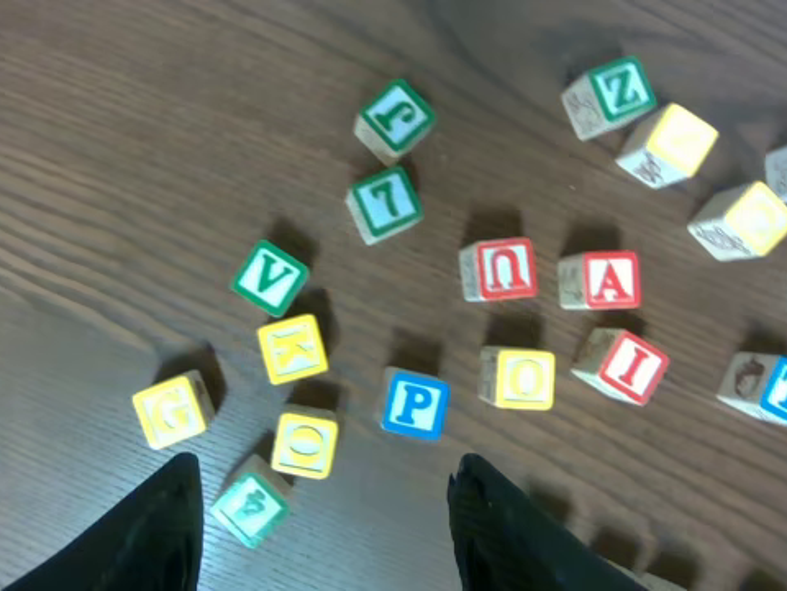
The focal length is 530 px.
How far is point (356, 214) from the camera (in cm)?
29.0
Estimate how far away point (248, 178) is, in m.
0.304
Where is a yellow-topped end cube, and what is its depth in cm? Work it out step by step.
Pixel: (307, 432)
Edge pixels: (299, 474), (312, 410)
Size in pixels = √((312 - 299)² + (474 - 410)²) = 65 px
Actual size ≈ 3.3 cm
Distance = focal length × actual size / size in pixels = 530 × 3.3 / 65 = 26.9 cm
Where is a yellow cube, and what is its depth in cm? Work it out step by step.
Pixel: (289, 339)
Edge pixels: (263, 357), (321, 341)
Size in pixels = √((321 - 263)² + (357 - 341)²) = 60 px
Actual size ≈ 3.1 cm
Distance = focal length × actual size / size in pixels = 530 × 3.1 / 60 = 27.4 cm
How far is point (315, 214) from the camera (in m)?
0.304
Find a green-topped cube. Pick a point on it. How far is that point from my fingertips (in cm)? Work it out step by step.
Where the fingertips would meet: pixel (317, 485), depth ≈ 9.5 cm
Green-topped cube: pixel (397, 117), depth ≈ 27.7 cm
Forward = object depth - fingertip depth = 27.7 - 9.5 = 18.2 cm
Right of the fingertips ≈ 4.0 cm
Down from the fingertips ≈ -12.7 cm
Total distance = √(forward² + right² + down²) = √(18.2² + 4.0² + (-12.7)²) = 22.6 cm
